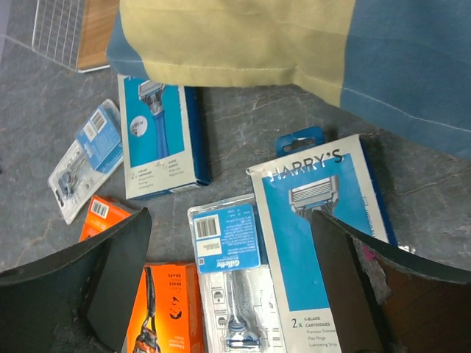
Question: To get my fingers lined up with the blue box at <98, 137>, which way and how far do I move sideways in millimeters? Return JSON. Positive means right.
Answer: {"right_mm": -202}

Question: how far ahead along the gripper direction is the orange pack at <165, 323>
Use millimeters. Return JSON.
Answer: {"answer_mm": 9}

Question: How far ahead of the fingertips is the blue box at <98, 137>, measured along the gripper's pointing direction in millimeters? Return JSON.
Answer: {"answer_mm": 249}

